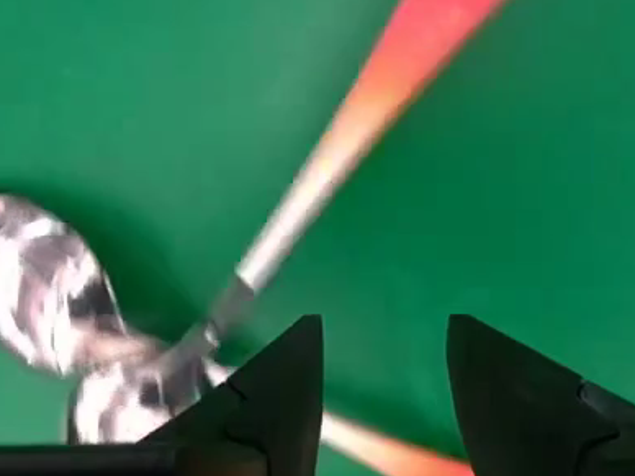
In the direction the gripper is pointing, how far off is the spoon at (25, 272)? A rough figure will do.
Around 4 centimetres forward.
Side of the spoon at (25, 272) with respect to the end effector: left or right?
Left, no doubt.
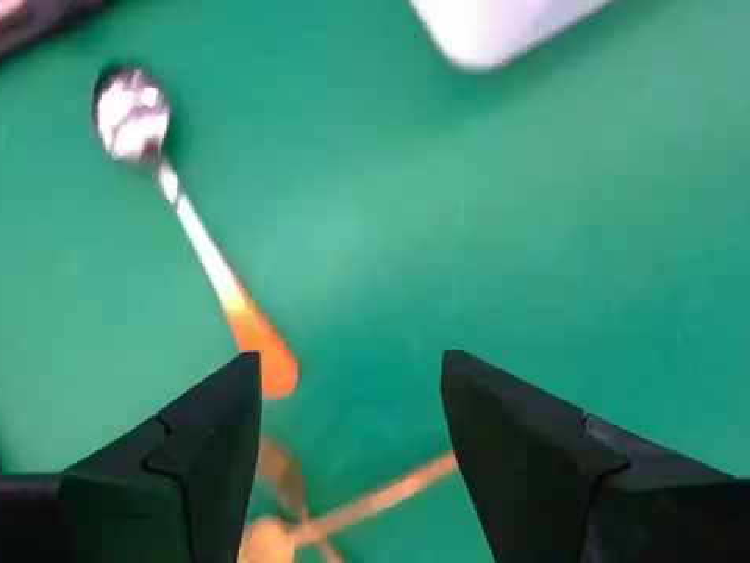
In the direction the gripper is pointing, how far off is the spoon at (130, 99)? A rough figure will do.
Around 20 centimetres forward.
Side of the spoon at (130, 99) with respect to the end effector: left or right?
Left, no doubt.
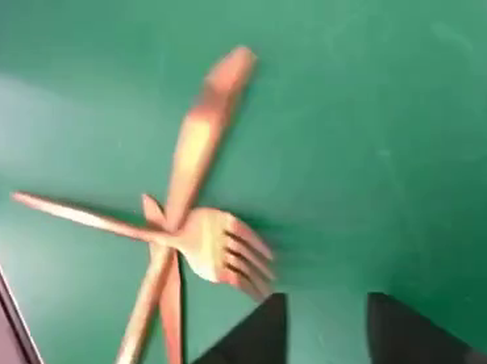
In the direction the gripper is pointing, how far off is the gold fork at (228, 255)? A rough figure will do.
Around 3 centimetres forward.
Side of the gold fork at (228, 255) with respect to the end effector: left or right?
Left, no doubt.
